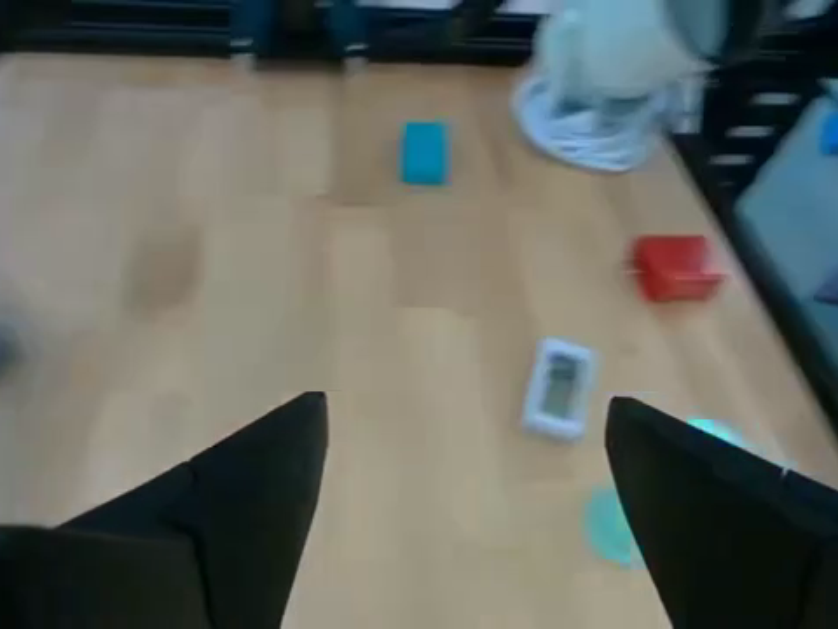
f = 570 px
Measured across, the teal block at (x=425, y=149) comes to 4.3 centimeters.
The estimated depth of the red block at (x=674, y=268) from the camera is 41.4 centimeters.
The real-world width of the white tag is close to 4.0 centimeters.
The photo places the teal block at (x=425, y=149) at a depth of 47.4 centimeters.
The width across the red block at (x=674, y=268) works out to 5.9 centimeters.
From the viewpoint of this photo, the white tag is 36.2 centimeters away.
